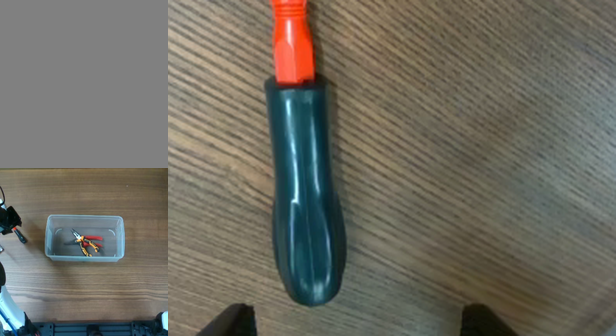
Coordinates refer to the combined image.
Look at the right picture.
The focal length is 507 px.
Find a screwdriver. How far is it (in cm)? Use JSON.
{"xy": [304, 218], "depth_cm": 15.1}
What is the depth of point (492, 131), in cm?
17.1
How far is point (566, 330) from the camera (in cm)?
21.4
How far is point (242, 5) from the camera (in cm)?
14.3
